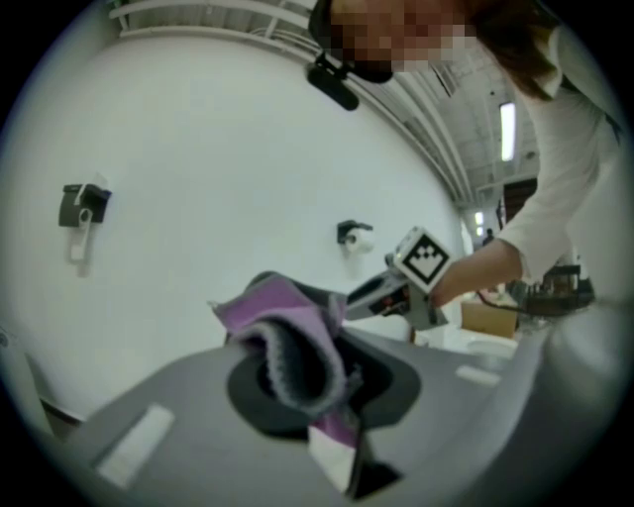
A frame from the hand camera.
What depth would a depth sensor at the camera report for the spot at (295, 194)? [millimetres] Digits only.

597

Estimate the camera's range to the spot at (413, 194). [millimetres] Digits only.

1276

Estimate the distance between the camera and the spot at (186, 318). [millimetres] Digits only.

361

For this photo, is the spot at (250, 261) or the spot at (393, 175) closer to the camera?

spot at (250, 261)

